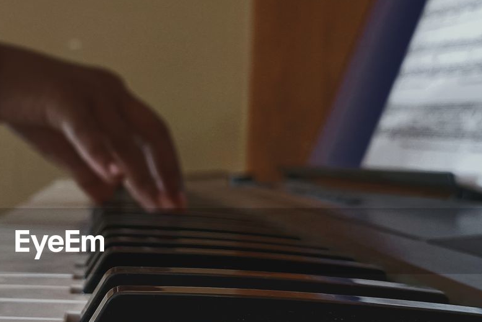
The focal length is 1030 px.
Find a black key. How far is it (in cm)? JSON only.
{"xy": [254, 283], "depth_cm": 19.7}
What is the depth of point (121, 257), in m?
0.221
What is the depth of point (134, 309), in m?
0.185
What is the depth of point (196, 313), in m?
0.183
